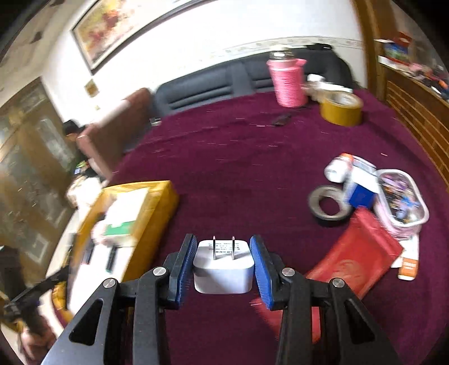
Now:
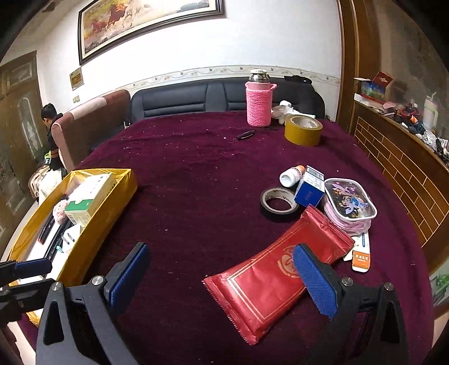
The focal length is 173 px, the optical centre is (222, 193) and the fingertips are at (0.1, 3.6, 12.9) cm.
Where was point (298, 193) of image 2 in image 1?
[351, 197]
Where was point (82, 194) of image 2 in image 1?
[121, 216]
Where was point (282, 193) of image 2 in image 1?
[330, 192]
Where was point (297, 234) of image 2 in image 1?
[349, 246]
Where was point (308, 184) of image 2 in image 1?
[362, 187]
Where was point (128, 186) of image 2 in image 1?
[168, 199]
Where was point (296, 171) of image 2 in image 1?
[344, 165]
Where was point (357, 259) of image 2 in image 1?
[404, 267]
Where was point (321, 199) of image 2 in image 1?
[372, 198]
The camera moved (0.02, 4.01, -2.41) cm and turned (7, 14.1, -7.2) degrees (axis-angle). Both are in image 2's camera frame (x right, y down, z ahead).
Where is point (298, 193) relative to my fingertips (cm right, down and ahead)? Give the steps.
In image 1: (351, 197)
Lens distortion: significant, but it mostly cancels in the depth
With the camera's turn undone = (351, 197) rotated by (-7, -14.1, 7.2) degrees = (293, 228)
Shift in y = 228 - 193 = 35 px
Pixels from centre = 228 - 193 = 35 px
Depth = (focal length · move down - pixels from centre · move ahead) / shift = (173 · 4.01 - 35 · (-2.41)) / 35 = (693.73 - (-84.35)) / 35 = 778.08 / 35 = 22.2 cm
Right of the camera ≈ 10.5 cm
Down from the camera ≈ 0.0 cm
From the fingertips = (right, down, depth) - fingertips = (10.5, 0.0, 22.2) - (0.1, 3.6, 12.9) = (10.4, -3.6, 9.3) cm
Between the fingers? no
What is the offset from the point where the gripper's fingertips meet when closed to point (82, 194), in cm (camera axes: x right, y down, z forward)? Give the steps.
In image 1: (121, 216)
Lens distortion: too large to triangulate
Depth by eye ≈ 22.9 cm
Right of the camera ≈ -24.6 cm
Down from the camera ≈ 0.2 cm
From the fingertips = (right, down, depth) - fingertips = (-24.6, 0.2, 22.9) - (0.1, 3.6, 12.9) = (-24.7, -3.4, 10.0) cm
Between the fingers? no
